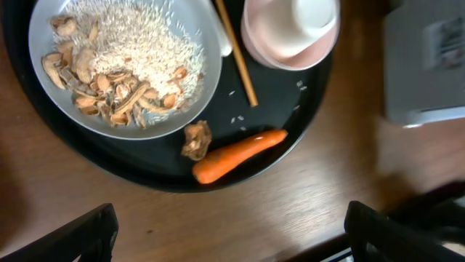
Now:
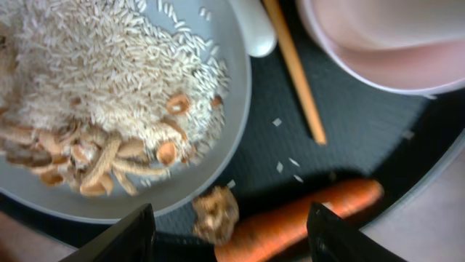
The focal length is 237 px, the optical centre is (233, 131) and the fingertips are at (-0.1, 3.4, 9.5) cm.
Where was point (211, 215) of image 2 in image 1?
[194, 140]
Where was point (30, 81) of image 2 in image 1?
[104, 45]
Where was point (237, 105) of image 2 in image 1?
[211, 79]
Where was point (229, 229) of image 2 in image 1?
[204, 150]
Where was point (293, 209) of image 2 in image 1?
[242, 142]
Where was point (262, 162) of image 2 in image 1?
[223, 118]
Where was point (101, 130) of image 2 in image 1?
[137, 79]
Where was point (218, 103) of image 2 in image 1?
[201, 77]
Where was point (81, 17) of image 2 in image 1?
[137, 21]
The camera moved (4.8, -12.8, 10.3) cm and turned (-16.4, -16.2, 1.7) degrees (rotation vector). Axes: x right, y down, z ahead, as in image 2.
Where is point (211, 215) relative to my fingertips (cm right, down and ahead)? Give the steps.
Match in image 1: (194, 140)
Lens distortion: small
Corrected for the turn = (194, 140) rotated by (16.4, 16.2, -1.7) degrees = (261, 71)
Shift in y = 71 - 215 = -144 px
Pixels from centre = 71 - 131 = -60 px
Depth = (focal length * move down - pixels from centre * move ahead) / shift = (237 * (-12.8) - (-60) * 10.3) / (-144) = (-3033.6 - (-618)) / (-144) = -2415.6 / (-144) = 16.8 cm
Right of the camera = (x - centre x) * depth / focal length = (211 - 233) * 16.8 / 237 = -1.6 cm
Down from the camera = (y - centre y) * depth / focal length = (215 - 131) * 16.8 / 237 = 6.0 cm
From the fingertips = (right, down, depth) - fingertips = (-1.6, 6.0, 16.8) - (-0.1, 3.4, 9.5) = (-1.5, 2.6, 7.3) cm
Is that point where the fingertips would close? no
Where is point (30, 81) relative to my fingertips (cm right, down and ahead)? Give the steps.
Match in image 1: (104, 45)
Lens distortion: small
Corrected for the turn = (104, 45) rotated by (16.4, 16.2, -1.7) degrees = (166, -24)
Shift in x = 166 - 30 = 136 px
Pixels from centre = 166 - 233 = -67 px
Depth = (focal length * move right - pixels from centre * move ahead) / shift = (237 * 4.8 - (-67) * 10.3) / 136 = (1137.6 - (-690.1)) / 136 = 1827.7 / 136 = 13.4 cm
Right of the camera = (x - centre x) * depth / focal length = (30 - 233) * 13.4 / 237 = -11.5 cm
Down from the camera = (y - centre y) * depth / focal length = (81 - 131) * 13.4 / 237 = -2.8 cm
From the fingertips = (right, down, depth) - fingertips = (-11.5, -2.8, 13.4) - (-0.1, 3.4, 9.5) = (-11.4, -6.2, 3.9) cm
Is that point where the fingertips would close? no
